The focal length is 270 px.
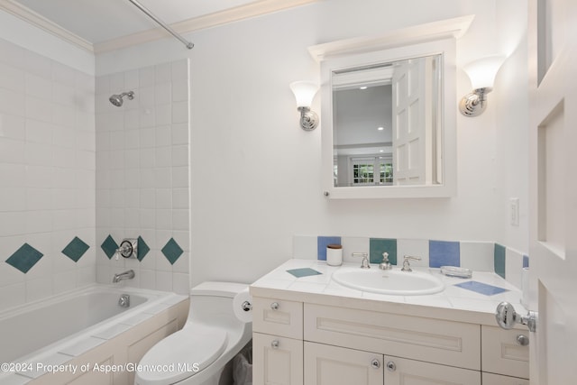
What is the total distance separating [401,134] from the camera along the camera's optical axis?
1.37 metres

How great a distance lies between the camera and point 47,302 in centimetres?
174

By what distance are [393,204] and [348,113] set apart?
21.4 inches

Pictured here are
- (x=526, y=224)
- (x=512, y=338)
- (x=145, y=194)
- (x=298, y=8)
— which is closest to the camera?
(x=512, y=338)

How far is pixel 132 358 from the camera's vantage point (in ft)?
4.60

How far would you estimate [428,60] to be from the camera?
4.39 feet

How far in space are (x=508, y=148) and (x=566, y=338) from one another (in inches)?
41.7

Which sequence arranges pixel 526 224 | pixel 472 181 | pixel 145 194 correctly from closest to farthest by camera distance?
1. pixel 526 224
2. pixel 472 181
3. pixel 145 194

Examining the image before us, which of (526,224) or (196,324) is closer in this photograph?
(526,224)

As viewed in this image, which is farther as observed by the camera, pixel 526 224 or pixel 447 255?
pixel 447 255

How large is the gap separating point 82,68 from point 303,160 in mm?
1856

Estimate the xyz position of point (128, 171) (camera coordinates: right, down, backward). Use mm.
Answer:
(-1175, -152, -1991)

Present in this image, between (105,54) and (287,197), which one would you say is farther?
(105,54)

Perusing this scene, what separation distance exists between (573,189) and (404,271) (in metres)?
1.06

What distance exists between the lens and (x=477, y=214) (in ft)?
4.32

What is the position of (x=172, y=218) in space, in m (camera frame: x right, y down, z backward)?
(-0.80, 0.18, -1.87)

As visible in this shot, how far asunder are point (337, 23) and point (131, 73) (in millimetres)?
1515

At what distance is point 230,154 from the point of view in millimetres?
1737

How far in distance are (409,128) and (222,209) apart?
3.91 feet

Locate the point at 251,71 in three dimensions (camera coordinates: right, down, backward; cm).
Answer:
(-23, -75, -169)

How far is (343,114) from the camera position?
58.1 inches

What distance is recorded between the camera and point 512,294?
3.32 ft

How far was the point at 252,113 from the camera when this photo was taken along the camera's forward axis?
1.68 meters
